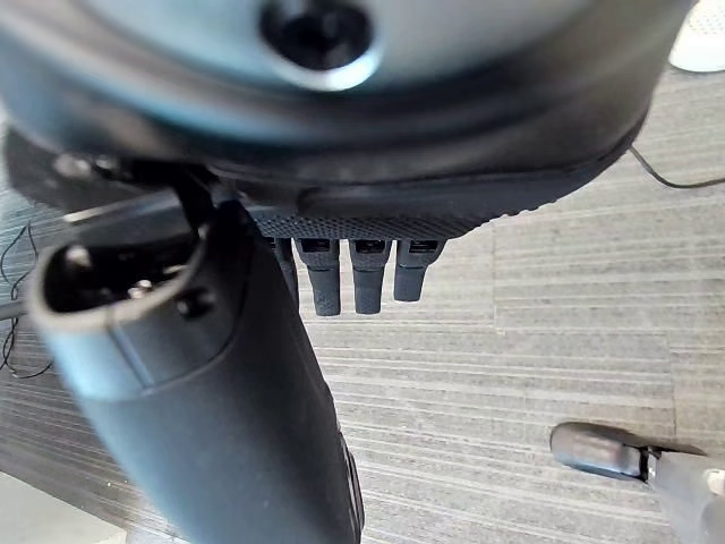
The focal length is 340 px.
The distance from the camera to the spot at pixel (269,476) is 6.4cm.
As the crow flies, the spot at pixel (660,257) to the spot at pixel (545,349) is 20.8cm.
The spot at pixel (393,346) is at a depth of 62.1cm.
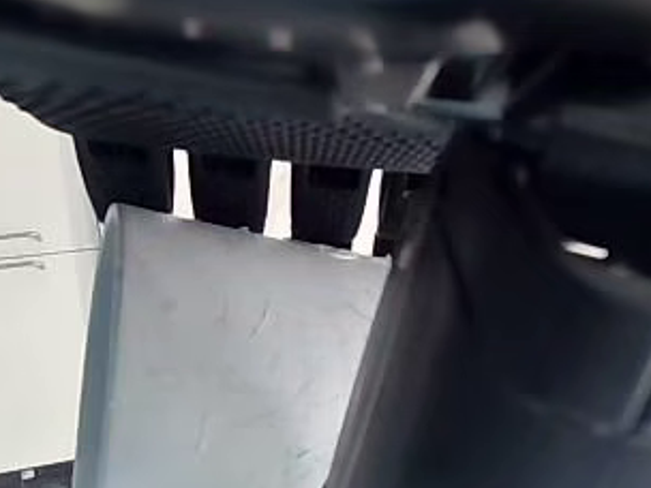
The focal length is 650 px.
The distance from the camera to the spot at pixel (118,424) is 9.9cm.
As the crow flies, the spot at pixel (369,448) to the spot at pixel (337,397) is 3.4cm.
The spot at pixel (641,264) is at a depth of 6.1cm.
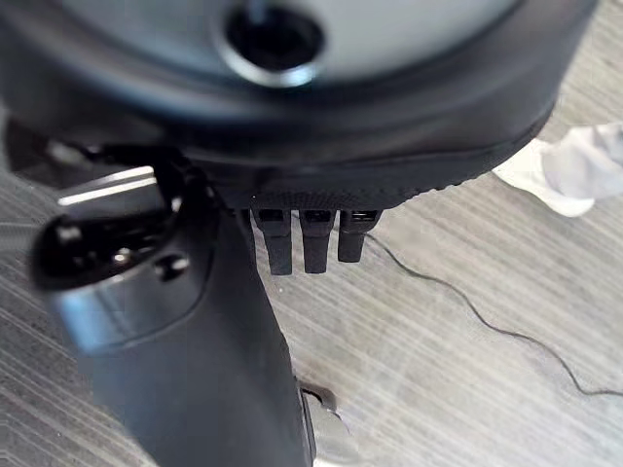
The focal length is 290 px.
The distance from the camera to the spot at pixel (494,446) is 62.4cm.
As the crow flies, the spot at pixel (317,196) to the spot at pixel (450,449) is 74.3cm.
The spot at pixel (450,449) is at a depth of 61.1cm.
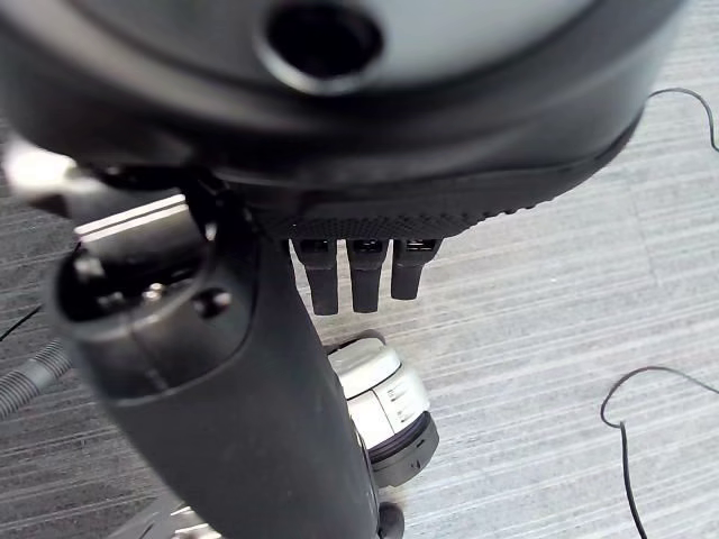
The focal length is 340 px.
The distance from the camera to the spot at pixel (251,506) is 7.6cm.
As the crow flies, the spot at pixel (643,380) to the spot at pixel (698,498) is 22.3cm.
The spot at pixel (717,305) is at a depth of 63.0cm.
